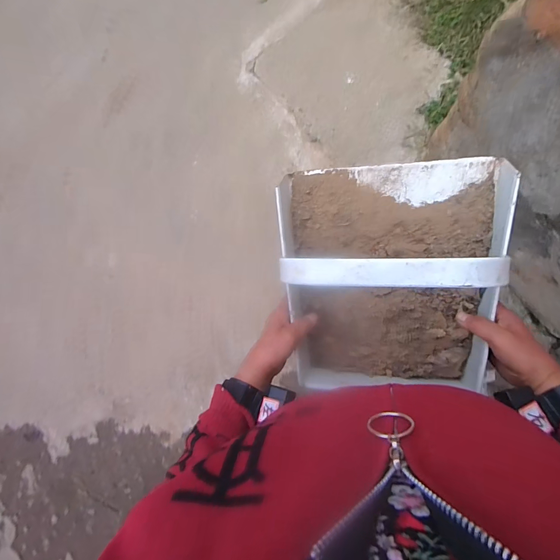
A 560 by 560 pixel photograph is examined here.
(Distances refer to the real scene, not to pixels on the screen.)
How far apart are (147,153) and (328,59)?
87.6cm

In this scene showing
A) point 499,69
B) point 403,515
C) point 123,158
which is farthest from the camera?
point 123,158

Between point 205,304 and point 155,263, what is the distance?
12.28 inches

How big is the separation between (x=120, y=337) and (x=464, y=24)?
6.280 feet

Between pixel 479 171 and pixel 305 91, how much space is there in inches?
45.81

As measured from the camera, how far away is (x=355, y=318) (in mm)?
457

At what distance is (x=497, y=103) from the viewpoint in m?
0.710

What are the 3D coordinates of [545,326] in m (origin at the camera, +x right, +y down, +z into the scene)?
(0.961, 0.169, 1.182)

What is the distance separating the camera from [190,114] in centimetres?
149.1

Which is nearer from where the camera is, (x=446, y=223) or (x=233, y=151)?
(x=446, y=223)

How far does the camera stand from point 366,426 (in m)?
0.211

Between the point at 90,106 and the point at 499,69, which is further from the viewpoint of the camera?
the point at 90,106

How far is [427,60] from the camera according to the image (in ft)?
4.278

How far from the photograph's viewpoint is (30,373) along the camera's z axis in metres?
1.595

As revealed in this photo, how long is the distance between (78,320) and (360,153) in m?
1.462

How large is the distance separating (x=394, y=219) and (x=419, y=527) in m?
0.370

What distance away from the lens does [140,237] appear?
149.5 centimetres

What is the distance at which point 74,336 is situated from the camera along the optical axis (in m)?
1.507

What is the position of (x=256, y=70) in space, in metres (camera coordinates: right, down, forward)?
(-0.101, -0.892, 1.386)

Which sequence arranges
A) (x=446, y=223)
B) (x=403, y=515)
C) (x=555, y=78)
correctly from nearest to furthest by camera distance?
1. (x=403, y=515)
2. (x=446, y=223)
3. (x=555, y=78)

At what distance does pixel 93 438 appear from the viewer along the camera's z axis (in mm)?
1502

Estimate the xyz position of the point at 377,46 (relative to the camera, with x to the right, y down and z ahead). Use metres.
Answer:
(0.399, -0.956, 1.336)

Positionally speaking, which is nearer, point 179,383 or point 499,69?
point 499,69
